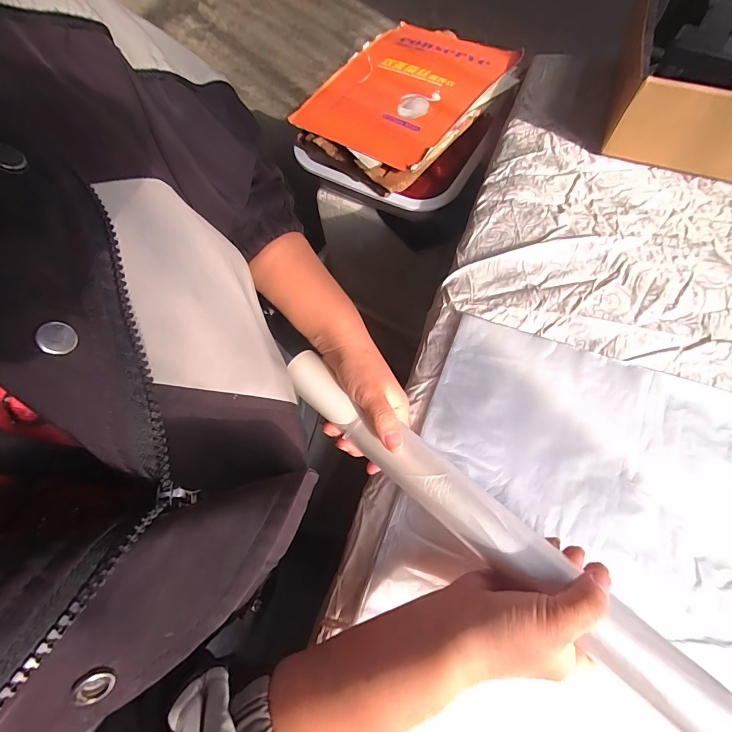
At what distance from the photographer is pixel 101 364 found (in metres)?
0.13

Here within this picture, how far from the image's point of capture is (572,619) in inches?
8.53

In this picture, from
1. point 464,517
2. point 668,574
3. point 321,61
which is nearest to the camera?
point 464,517

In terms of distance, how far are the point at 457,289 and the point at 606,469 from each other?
22.8 centimetres

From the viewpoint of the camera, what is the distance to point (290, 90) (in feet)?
4.63

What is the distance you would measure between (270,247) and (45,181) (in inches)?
7.42

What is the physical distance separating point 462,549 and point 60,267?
32.2 centimetres

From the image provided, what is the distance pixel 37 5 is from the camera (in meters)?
0.15

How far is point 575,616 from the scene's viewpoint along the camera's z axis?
217 millimetres

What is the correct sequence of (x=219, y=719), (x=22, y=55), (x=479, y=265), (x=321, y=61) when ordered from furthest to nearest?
(x=321, y=61)
(x=479, y=265)
(x=219, y=719)
(x=22, y=55)

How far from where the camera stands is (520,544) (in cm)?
25.7

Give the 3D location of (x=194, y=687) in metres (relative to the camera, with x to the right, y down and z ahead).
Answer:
(-0.101, 0.190, 0.222)

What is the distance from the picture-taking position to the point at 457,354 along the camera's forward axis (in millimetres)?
372

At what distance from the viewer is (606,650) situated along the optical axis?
0.23 m

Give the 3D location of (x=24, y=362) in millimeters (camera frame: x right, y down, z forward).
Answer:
(-108, -1, 118)

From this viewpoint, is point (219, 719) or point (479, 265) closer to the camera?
point (219, 719)

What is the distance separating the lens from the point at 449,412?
1.157ft

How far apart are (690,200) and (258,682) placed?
24.83 inches

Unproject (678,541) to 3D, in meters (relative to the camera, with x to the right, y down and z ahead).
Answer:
(0.259, 0.144, 0.304)

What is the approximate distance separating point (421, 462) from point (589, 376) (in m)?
0.20

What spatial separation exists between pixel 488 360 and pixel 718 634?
10.57 inches

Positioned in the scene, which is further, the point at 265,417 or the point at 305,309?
the point at 305,309
